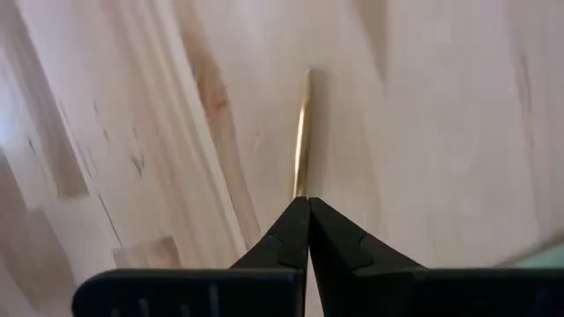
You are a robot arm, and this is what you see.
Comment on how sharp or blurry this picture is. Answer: The picture is rather soft and blurry overall.
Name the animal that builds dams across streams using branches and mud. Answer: The beaver
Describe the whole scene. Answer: A thin, shiny gold-coloured stick-like object lies on a light wooden surface with darker streaks. A black gripper covers the bottom of the view and hides the object's lower end. The edge of something pale green shows at the lower right.
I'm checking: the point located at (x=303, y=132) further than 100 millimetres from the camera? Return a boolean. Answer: True
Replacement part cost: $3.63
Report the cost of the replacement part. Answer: The replacement part costs $3.63.
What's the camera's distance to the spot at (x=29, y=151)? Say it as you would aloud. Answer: One hundred seventy-six millimetres.
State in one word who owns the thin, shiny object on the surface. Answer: Unknown
